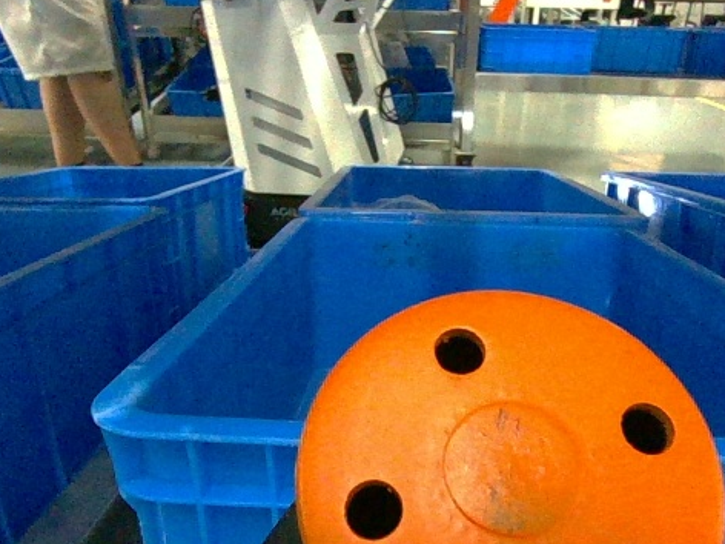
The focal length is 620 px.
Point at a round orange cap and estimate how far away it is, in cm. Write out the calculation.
Location: (509, 474)
Edges: (297, 501), (724, 501)
Size in the image = 724 - 297 = 427 px
Actual size: about 4.7 cm
Depth = focal length * actual size / size in the image = 620 * 4.7 / 427 = 6.8 cm
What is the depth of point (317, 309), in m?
0.621
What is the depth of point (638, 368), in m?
0.070
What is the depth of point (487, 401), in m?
0.065
